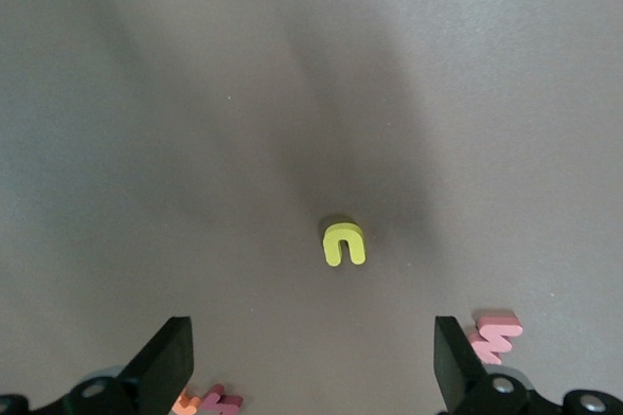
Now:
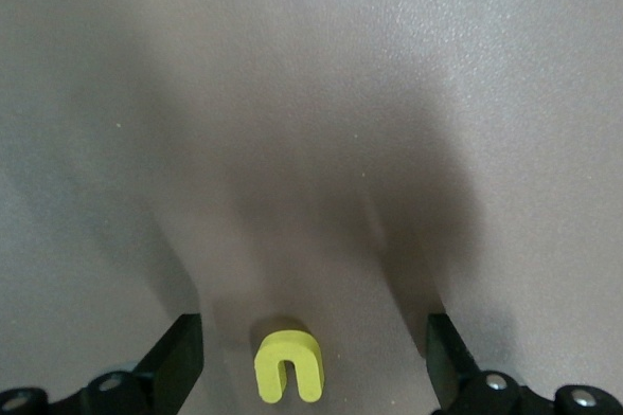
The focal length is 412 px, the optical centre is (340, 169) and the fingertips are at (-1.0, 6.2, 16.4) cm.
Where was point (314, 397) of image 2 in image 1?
[360, 261]
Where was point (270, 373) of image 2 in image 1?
[333, 248]
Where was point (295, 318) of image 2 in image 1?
[347, 215]
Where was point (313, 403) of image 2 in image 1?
[360, 265]
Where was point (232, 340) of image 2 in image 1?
[306, 231]
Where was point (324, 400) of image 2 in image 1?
[367, 263]
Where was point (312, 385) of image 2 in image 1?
[359, 254]
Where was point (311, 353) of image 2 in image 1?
[359, 235]
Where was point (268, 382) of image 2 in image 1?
[332, 253]
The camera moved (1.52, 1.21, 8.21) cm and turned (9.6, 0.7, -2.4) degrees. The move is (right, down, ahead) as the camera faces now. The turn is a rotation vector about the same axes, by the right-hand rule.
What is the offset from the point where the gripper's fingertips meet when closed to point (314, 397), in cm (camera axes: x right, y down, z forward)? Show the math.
Same point in image 1: (360, 261)
Lens distortion: small
With the camera's turn undone = (360, 261) rotated by (-9.6, -0.7, 2.4) degrees = (350, 338)
Parallax in y = 338 − 397 = -59 px
Pixels from centre = 338 − 169 = 169 px
Depth = (focal length × move down − pixels from centre × move ahead) ÷ parallax = (412 × 1.21 − 169 × 8.21) ÷ (-59) = (498.52 − 1387.49) ÷ (-59) = -888.97 ÷ (-59) = 15.1 cm
Right of the camera = (x − centre x) × depth ÷ focal length = (314 − 340) × 15.1 ÷ 412 = -1.0 cm
Down from the camera = (y − centre y) × depth ÷ focal length = (397 − 169) × 15.1 ÷ 412 = 8.4 cm
Offset = (right, down, depth) − fingertips = (-1.0, 8.4, 15.1) − (-1.0, 6.2, 16.4) = (0.0, 2.2, -1.3) cm
Between the fingers? no
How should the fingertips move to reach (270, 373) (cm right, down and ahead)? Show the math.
Same point in image 1: (333, 248)
Lens distortion: small
With the camera's turn undone = (333, 248) rotated by (-9.6, -0.7, 2.4) degrees = (323, 322)
Parallax in x = 323 − 270 = 53 px
Pixels from centre = 323 − 340 = -17 px
Depth = (focal length × move right − pixels from centre × move ahead) ÷ parallax = (412 × 1.52 − (-17) × 8.21) ÷ 53 = (626.24 − (-139.57)) ÷ 53 = 765.81 ÷ 53 = 14.4 cm
Right of the camera = (x − centre x) × depth ÷ focal length = (270 − 340) × 14.4 ÷ 412 = -2.4 cm
Down from the camera = (y − centre y) × depth ÷ focal length = (373 − 169) × 14.4 ÷ 412 = 7.1 cm
Offset = (right, down, depth) − fingertips = (-2.4, 7.1, 14.4) − (-1.0, 6.2, 16.4) = (-1.4, 0.9, -2.0) cm
Between the fingers? yes
